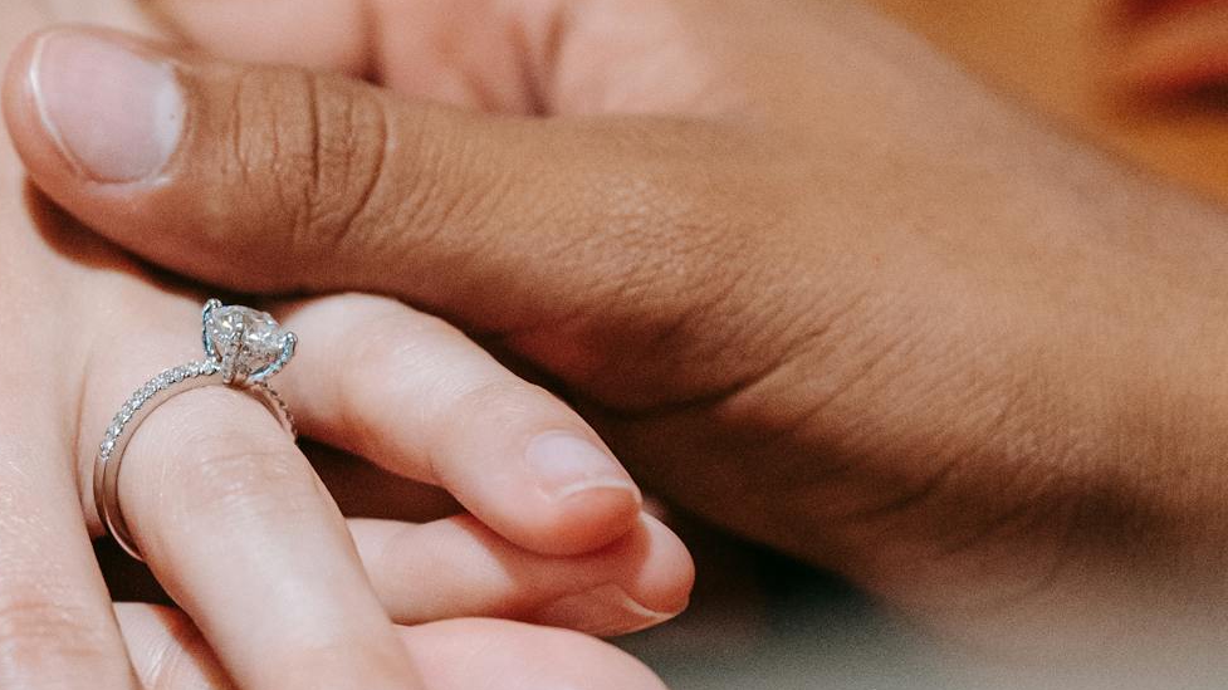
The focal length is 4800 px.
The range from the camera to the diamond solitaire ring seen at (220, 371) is 35.5 centimeters.
